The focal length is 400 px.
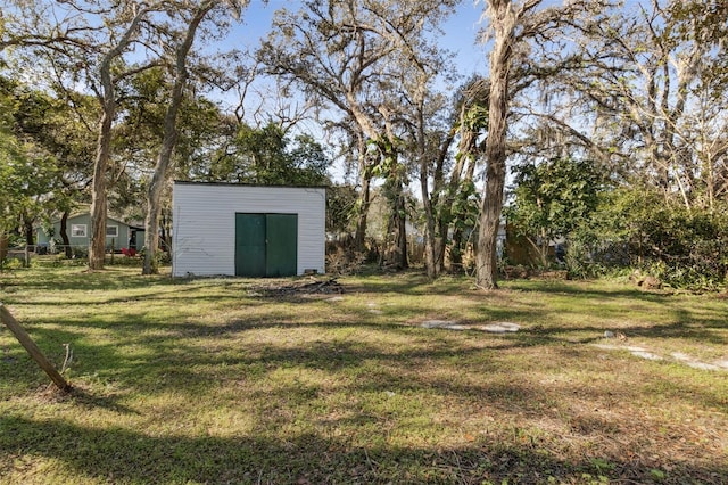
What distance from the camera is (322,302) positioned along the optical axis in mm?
7711

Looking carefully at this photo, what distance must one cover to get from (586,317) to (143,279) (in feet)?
35.9

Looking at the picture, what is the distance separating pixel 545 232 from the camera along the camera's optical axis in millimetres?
12852

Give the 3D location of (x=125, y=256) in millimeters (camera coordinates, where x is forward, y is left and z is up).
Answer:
(22344, 13271, -792)

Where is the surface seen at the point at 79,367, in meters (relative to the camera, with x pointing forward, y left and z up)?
(3.74, 2.66, -1.16)

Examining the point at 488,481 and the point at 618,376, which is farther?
the point at 618,376

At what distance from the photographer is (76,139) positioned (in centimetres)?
1762

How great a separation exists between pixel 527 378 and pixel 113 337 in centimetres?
466

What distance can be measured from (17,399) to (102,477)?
158 centimetres

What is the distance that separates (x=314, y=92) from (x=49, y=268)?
38.7 ft

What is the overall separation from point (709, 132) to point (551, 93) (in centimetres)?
471

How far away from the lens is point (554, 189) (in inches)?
510

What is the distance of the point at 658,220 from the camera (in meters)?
9.61

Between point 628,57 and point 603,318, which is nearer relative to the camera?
point 603,318

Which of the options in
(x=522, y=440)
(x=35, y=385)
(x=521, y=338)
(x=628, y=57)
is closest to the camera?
(x=522, y=440)

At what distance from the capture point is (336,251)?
52.9ft

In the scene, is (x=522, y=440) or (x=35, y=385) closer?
(x=522, y=440)

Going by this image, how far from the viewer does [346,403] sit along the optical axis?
119 inches

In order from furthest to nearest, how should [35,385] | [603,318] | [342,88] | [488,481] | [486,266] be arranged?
1. [342,88]
2. [486,266]
3. [603,318]
4. [35,385]
5. [488,481]

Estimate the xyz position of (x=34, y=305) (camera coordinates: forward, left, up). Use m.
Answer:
(6.80, 5.58, -1.07)

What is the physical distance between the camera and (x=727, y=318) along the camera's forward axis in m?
6.23

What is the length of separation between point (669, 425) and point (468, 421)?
53.2 inches

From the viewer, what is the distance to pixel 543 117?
12664 mm
